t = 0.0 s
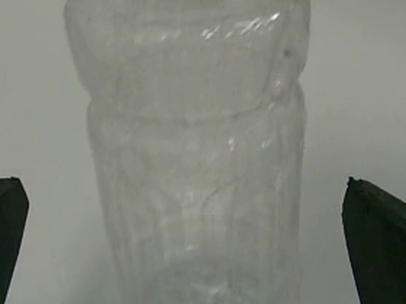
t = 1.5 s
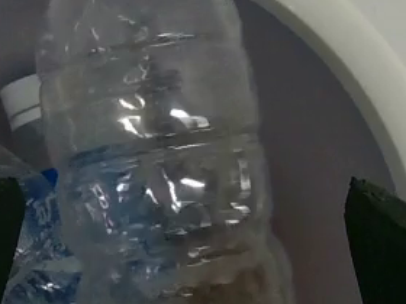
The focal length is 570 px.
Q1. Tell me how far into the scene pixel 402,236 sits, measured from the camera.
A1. 11 cm.

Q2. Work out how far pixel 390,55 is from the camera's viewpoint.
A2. 18 cm.

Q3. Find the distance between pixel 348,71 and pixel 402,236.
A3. 9 cm.

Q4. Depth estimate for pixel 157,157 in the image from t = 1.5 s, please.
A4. 16 cm.

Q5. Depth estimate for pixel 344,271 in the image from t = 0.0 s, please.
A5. 53 cm.

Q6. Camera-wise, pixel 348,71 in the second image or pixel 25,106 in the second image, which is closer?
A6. Pixel 348,71 in the second image.

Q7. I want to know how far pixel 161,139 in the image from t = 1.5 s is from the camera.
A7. 16 cm.

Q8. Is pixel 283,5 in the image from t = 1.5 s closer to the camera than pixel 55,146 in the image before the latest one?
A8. Yep.

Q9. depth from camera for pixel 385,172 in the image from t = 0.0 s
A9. 58 cm.

